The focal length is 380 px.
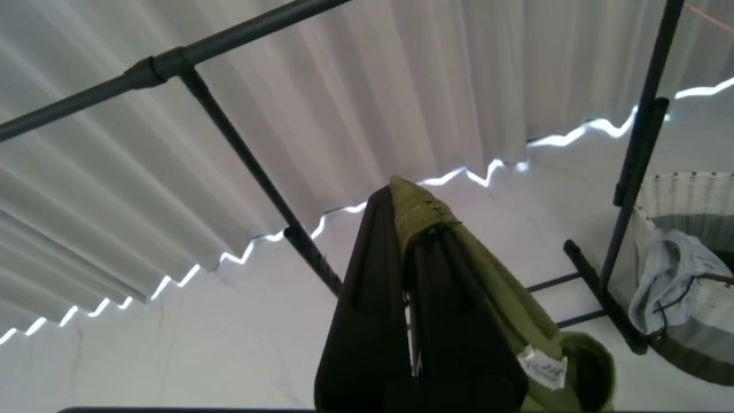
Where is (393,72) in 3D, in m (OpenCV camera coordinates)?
(0.100, -0.469, 1.291)

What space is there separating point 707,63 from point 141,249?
2.453 meters

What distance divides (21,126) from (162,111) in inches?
31.27

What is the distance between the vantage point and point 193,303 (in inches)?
67.37

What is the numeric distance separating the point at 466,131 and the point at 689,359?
0.980 meters

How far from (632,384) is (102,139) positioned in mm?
1821

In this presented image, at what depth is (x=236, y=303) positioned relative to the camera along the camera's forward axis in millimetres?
1639

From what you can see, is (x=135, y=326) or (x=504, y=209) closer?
(x=504, y=209)

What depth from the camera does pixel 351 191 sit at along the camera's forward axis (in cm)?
167.5

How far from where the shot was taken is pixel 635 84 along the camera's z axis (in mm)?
1448

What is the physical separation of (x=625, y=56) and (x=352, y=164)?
3.589 ft

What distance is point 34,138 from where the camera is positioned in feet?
3.954

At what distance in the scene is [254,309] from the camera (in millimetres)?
1587

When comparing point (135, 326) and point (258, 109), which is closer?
point (258, 109)

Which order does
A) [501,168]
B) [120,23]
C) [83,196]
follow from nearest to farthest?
[120,23]
[83,196]
[501,168]

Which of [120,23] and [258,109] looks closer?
[120,23]

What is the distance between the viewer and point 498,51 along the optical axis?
4.119 feet

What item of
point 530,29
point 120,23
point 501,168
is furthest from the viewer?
point 501,168

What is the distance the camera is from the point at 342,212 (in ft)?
5.809

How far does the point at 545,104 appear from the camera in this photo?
1470mm

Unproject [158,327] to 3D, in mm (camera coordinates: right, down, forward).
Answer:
(-945, 550, 1685)

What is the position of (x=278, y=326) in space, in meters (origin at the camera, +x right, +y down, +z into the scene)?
(-0.351, 0.480, 1.495)

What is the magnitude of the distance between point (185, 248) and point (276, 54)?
0.997 m
